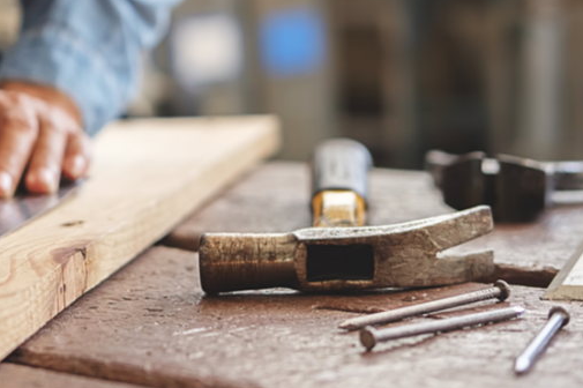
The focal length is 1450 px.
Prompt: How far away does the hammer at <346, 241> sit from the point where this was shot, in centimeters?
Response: roughly 56.1 cm

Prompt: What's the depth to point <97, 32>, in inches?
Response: roughly 32.7 in

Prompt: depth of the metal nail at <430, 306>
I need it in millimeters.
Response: roughly 538 mm

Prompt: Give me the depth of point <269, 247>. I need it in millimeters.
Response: roughly 563 mm

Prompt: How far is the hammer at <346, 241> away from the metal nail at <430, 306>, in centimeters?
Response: roughly 4.1 cm

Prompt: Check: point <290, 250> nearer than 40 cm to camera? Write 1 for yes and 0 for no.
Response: 0

